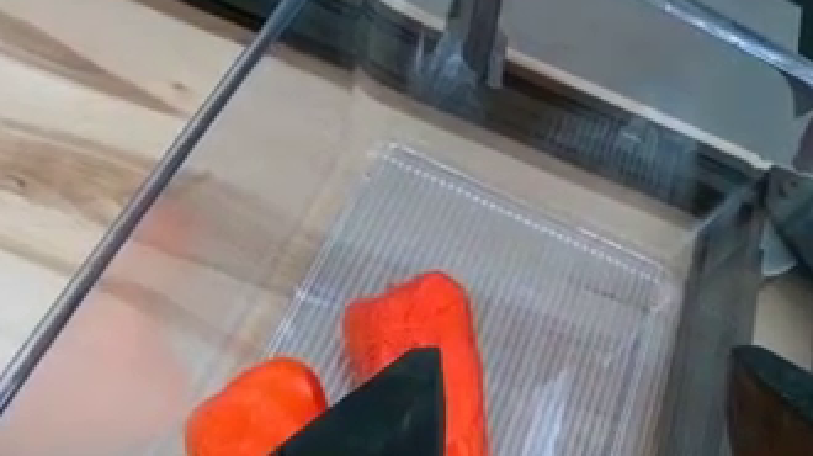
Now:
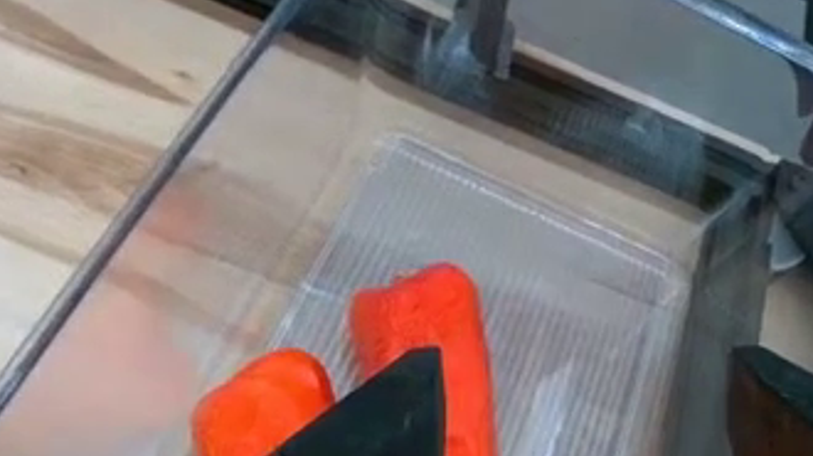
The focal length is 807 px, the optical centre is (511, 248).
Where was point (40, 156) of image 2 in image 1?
[38, 169]
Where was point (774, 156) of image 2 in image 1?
[765, 162]
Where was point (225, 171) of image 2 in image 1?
[219, 181]
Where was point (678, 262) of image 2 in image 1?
[671, 268]
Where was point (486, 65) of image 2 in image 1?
[479, 74]
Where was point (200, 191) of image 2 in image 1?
[194, 201]
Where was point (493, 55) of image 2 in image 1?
[486, 64]
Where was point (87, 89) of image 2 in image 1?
[83, 101]
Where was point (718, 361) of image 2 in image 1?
[713, 365]
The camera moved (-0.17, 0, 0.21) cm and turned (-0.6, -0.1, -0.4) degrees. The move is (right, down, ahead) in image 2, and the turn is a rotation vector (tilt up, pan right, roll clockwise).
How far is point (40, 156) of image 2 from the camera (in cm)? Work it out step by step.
In image 1: (38, 169)
Lens distortion: small
Corrected for the turn = (38, 169) rotated by (0.6, 0.1, 0.4) degrees = (40, 157)
Parallax in y = 157 − 156 = 1 px, too small to triangulate
Depth ≈ 25.1 cm
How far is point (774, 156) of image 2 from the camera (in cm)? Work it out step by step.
In image 1: (765, 162)
Lens distortion: small
Corrected for the turn = (765, 162) rotated by (0.6, 0.1, 0.4) degrees = (767, 155)
Parallax in x = 767 − 774 = -7 px, too small to triangulate
Depth ≈ 30.5 cm
